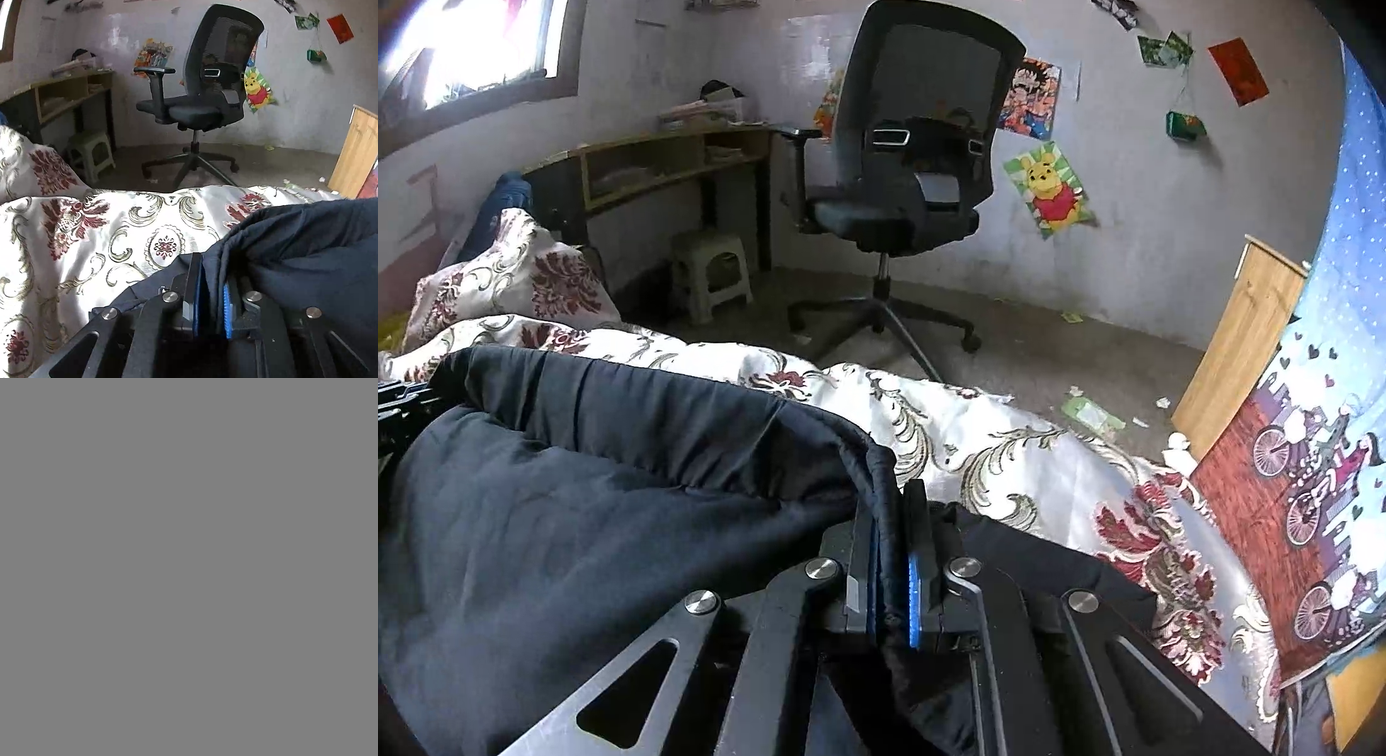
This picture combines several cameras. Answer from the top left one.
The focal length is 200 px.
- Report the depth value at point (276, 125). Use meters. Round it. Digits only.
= 1.77
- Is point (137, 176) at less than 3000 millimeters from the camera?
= yes
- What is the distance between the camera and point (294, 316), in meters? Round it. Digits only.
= 0.06
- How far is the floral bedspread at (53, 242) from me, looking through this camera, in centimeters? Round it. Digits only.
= 28
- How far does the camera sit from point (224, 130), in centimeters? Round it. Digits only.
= 177
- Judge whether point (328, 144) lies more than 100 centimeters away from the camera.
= yes
